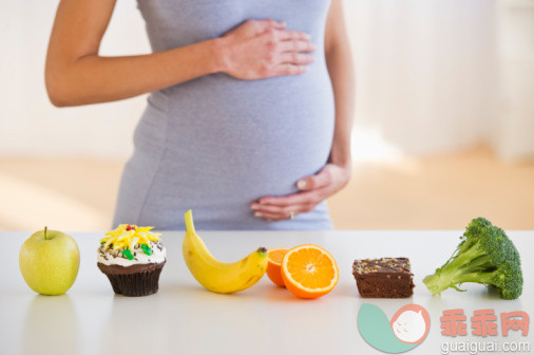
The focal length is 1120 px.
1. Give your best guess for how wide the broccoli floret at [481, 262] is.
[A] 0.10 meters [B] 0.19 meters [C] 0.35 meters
[A] 0.10 meters
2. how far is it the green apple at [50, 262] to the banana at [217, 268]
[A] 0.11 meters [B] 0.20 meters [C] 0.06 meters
[B] 0.20 meters
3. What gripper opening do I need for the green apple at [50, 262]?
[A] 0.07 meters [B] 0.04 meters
[A] 0.07 meters
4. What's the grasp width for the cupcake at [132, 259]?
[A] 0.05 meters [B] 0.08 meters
[B] 0.08 meters
